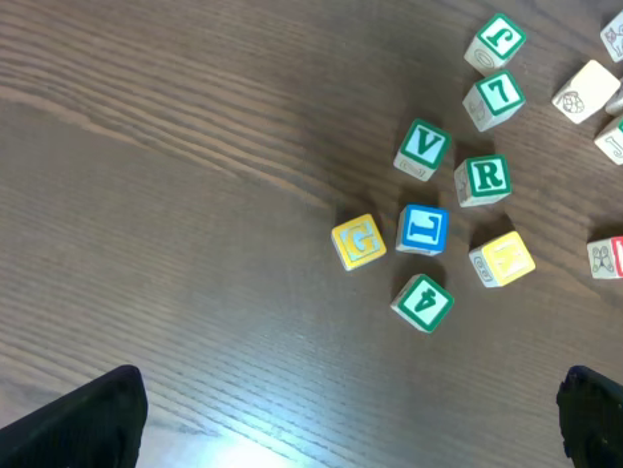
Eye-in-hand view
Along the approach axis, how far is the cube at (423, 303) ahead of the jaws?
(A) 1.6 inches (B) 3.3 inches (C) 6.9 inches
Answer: C
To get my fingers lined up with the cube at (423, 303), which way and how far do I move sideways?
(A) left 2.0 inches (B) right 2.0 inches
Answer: B
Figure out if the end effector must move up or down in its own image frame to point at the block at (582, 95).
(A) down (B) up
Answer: B
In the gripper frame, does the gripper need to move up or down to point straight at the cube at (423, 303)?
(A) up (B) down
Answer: B
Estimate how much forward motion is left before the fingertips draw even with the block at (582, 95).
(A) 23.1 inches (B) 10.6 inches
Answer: B
